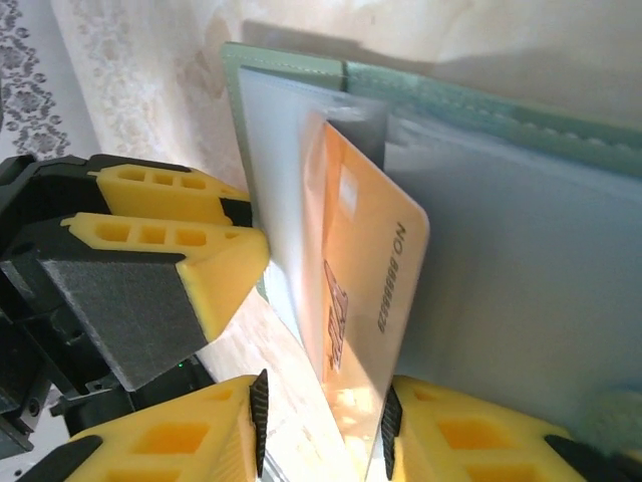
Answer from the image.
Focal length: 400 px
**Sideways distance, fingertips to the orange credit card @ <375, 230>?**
Right: 1.0 centimeters

